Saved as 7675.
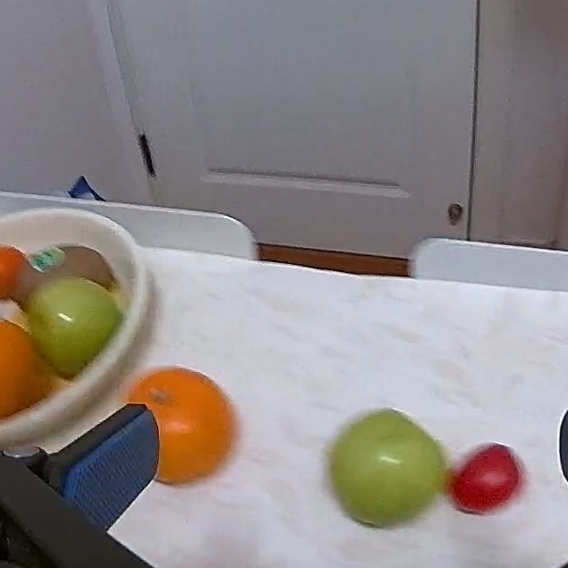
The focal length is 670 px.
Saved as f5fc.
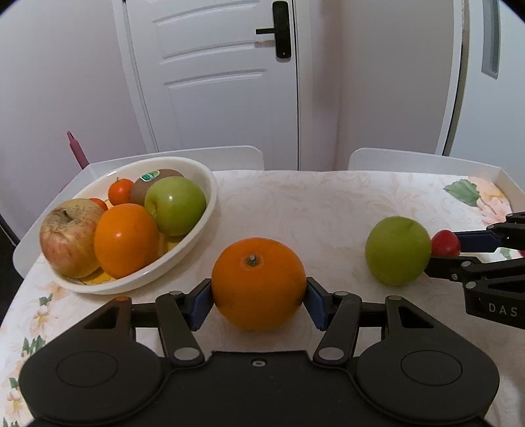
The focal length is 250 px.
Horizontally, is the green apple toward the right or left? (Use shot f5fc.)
right
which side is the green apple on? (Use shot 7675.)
right
